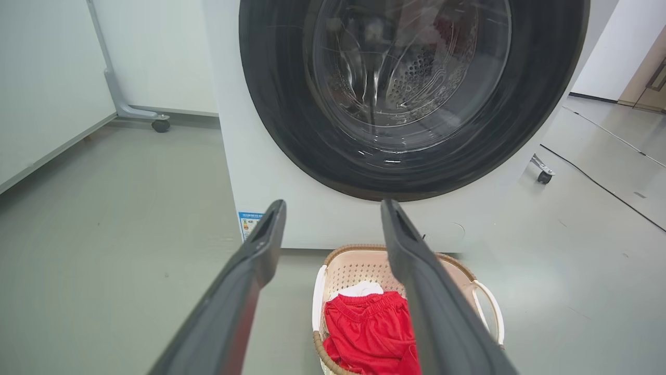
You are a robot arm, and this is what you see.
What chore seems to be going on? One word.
Laundry
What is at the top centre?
A round, dark-rimmed washing machine door
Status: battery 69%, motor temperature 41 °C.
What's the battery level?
The battery is at 69%.
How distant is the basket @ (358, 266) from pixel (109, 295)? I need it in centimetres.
52.9
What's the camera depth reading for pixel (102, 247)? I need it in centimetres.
60.0
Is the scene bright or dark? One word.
Bright
